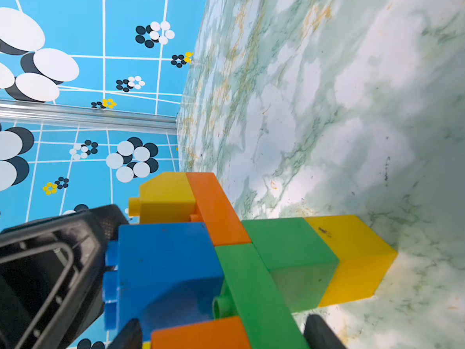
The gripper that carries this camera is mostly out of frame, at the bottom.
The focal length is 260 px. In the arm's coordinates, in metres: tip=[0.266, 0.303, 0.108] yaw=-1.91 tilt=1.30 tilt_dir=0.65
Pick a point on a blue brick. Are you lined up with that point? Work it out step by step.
Blue brick: pixel (162, 288)
Going straight down, the gripper lands at: (415, 303)
Offset right in the image ≈ 0.001 m
Offset up in the image ≈ 0.016 m
Image right, in the arm's axes = (cos(yaw), sin(yaw)) = (cos(-1.91), sin(-1.91)) = (-0.333, -0.943)
Image up, in the arm's axes = (-sin(yaw), cos(yaw)) = (0.943, -0.333)
Move = offset right × image right + offset up × image up = 0.001 × (-0.333, -0.943) + 0.016 × (0.943, -0.333) = (0.015, -0.006) m
Goal = tip + move = (0.266, 0.303) + (0.015, -0.006) = (0.281, 0.297) m
Distance to move = √(0.015² + (-0.006)²) = 0.016 m
Lined up (within 0.02 m)? 0.016 < 0.02, so yes
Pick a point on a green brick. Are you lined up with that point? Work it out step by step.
Green brick: pixel (300, 261)
Going straight down, the gripper lands at: (415, 303)
Offset right in the image ≈ -0.003 m
Offset up in the image ≈ 0.021 m
Image right, in the arm's axes = (cos(yaw), sin(yaw)) = (cos(-1.91), sin(-1.91)) = (-0.333, -0.943)
Image up, in the arm's axes = (-sin(yaw), cos(yaw)) = (0.943, -0.333)
Move = offset right × image right + offset up × image up = -0.003 × (-0.333, -0.943) + 0.021 × (0.943, -0.333) = (0.021, -0.004) m
Goal = tip + move = (0.266, 0.303) + (0.021, -0.004) = (0.287, 0.299) m
Distance to move = √(0.021² + (-0.004)²) = 0.021 m
Lined up (within 0.02 m)? 0.021 ≥ 0.02, so no
